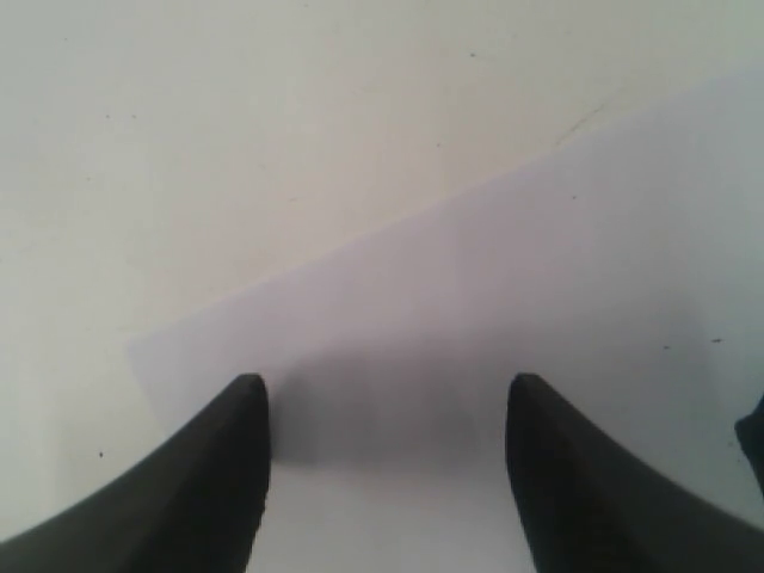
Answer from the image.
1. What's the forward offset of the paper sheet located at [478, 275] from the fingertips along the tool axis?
The axial distance from the jaws to the paper sheet located at [478, 275] is 25 millimeters.
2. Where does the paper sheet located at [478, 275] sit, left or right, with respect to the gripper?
To line up with the paper sheet located at [478, 275], the gripper must shift right.
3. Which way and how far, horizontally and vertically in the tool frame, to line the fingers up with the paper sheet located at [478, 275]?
The in-plane displacement from the gripper axis to the paper sheet located at [478, 275] amounts to 21 millimeters to the right and 21 millimeters up.
